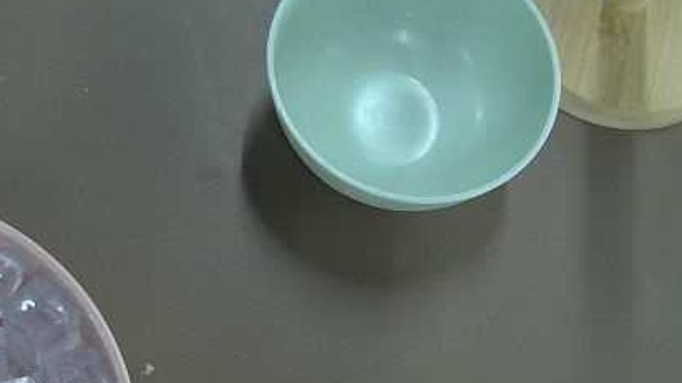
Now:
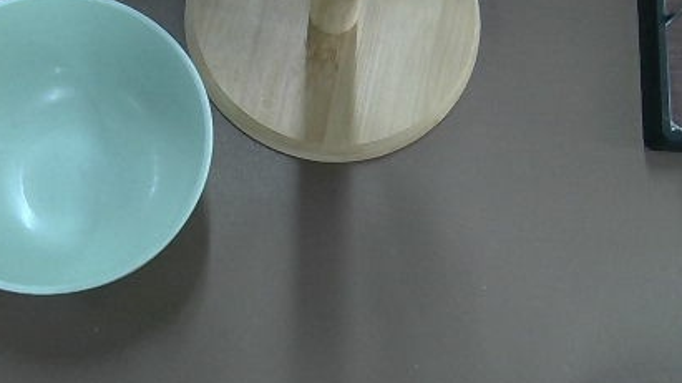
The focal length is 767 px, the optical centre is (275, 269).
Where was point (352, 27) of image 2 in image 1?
[644, 7]
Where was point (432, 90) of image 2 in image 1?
out of view
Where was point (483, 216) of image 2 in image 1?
out of view
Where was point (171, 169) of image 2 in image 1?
[500, 112]
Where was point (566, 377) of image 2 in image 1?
out of view
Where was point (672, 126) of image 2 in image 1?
out of view
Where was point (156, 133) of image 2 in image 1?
[480, 79]
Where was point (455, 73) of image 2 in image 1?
out of view
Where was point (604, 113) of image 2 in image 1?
out of view
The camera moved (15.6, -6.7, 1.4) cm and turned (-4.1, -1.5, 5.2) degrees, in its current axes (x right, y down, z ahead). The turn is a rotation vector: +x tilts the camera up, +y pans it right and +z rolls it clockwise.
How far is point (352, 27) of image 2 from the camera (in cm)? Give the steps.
In image 1: (644, 7)
Lens distortion: small
Corrected for the turn = (644, 7) rotated by (4.1, 1.5, -5.2) degrees = (651, -95)
Shift in x = 651 − 352 = 299 px
Pixels from centre = 651 − 275 = 376 px
Depth = (focal length × move right − pixels from centre × move ahead) / shift = (767 × 15.6 − 376 × 1.4) / 299 = (11965.2 − 526.4) / 299 = 11438.8 / 299 = 38.3 cm
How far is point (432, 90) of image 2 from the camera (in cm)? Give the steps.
In image 1: out of view, so can't triangulate
Estimated depth ≈ 38.0 cm
